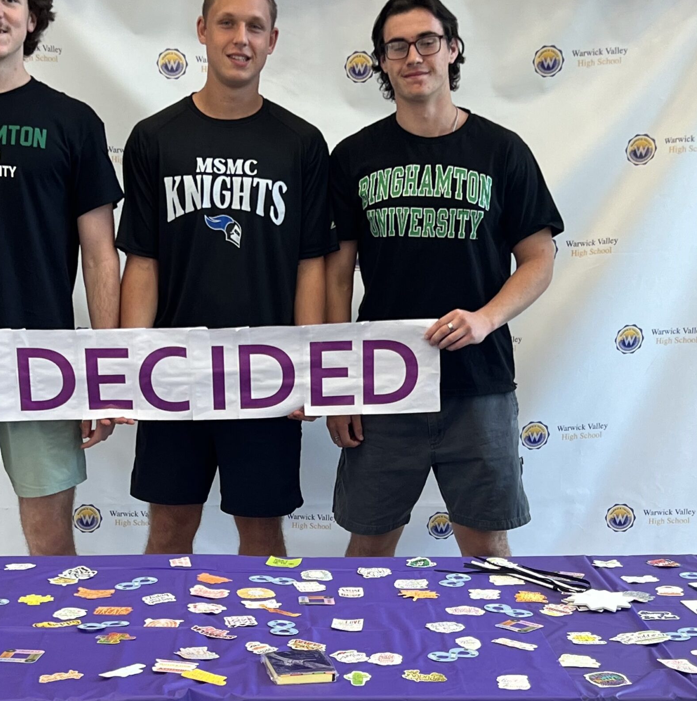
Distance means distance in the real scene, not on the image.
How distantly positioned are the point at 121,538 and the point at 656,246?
6.77 feet

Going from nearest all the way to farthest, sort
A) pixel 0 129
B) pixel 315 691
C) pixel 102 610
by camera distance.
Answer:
pixel 315 691, pixel 102 610, pixel 0 129

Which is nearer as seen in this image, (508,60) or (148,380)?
(148,380)

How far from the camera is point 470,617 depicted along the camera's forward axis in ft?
5.04

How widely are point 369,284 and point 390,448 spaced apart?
435 mm

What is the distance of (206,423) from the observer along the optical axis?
2.53m

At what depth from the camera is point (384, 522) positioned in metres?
2.57

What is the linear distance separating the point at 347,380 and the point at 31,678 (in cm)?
131

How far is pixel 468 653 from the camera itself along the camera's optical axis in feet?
4.54

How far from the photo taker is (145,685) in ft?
4.08

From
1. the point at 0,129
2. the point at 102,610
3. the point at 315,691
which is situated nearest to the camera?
the point at 315,691

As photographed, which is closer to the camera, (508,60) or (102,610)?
(102,610)

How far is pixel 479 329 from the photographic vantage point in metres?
2.38

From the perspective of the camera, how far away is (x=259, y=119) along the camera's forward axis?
249cm

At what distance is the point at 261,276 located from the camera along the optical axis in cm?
245

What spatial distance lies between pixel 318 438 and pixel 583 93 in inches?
56.6

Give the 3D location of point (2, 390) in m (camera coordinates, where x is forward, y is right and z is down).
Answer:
(2.36, -0.87, 0.10)

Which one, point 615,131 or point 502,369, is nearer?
point 502,369

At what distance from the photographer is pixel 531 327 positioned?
3.26 m

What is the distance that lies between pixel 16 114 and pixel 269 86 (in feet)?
3.32

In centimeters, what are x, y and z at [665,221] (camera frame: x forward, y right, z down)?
(321, 104, -42)

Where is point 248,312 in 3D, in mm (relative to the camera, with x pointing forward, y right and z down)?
(2442, -257, -97)

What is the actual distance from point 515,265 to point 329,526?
1122 mm
